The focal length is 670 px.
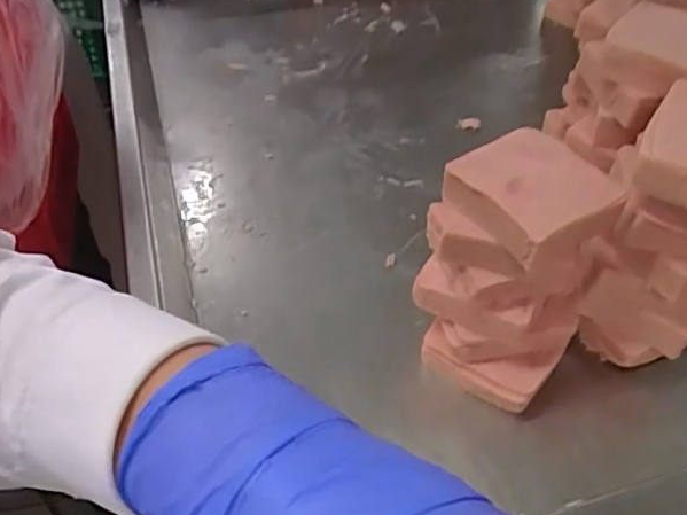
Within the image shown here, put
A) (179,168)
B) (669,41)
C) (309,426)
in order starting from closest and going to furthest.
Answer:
(309,426) < (669,41) < (179,168)

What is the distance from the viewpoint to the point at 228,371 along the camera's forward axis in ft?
0.653

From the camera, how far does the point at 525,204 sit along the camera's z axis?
431 millimetres

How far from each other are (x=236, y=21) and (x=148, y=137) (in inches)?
13.01

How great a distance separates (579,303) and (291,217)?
0.943 feet

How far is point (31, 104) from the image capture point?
2.003ft

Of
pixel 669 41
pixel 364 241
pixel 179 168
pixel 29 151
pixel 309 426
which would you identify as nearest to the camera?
pixel 309 426

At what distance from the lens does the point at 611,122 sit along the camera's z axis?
21.25 inches

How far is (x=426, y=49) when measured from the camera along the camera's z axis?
37.10 inches

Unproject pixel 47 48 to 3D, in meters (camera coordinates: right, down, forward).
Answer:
(-0.295, -0.208, 0.670)

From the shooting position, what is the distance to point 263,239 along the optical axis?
2.156ft

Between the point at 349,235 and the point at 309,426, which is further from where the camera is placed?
the point at 349,235

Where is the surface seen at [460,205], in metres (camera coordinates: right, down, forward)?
(0.080, -0.035, 0.457)

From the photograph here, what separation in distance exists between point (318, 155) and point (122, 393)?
0.572 meters

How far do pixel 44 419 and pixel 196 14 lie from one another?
95.7cm

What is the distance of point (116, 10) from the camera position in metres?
0.981

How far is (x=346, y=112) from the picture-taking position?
2.681ft

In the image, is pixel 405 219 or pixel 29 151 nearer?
pixel 29 151

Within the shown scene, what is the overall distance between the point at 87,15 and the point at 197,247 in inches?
38.86

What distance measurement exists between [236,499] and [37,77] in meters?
0.577

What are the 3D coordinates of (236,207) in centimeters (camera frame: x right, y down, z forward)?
(-11.3, -5.3, 71.0)

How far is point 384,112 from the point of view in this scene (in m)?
0.799

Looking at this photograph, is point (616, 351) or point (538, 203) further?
point (616, 351)
